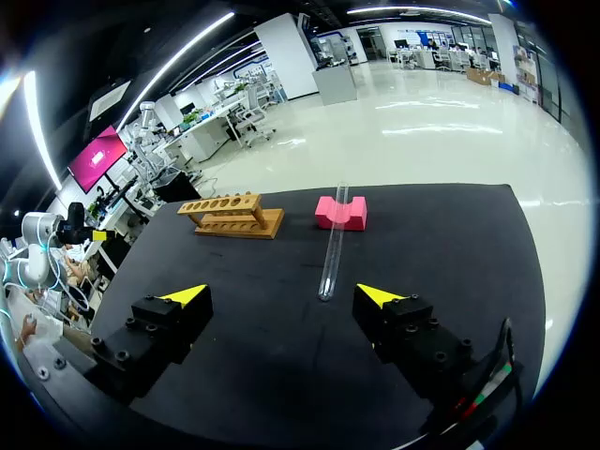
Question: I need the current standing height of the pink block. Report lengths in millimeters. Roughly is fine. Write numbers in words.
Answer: thirty-nine millimetres

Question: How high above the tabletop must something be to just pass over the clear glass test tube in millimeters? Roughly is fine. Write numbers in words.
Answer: twenty-eight millimetres

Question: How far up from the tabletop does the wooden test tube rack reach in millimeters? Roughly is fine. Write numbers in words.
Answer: eighty-two millimetres

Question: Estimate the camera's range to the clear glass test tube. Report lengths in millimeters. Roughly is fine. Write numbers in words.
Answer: two hundred ninety-five millimetres

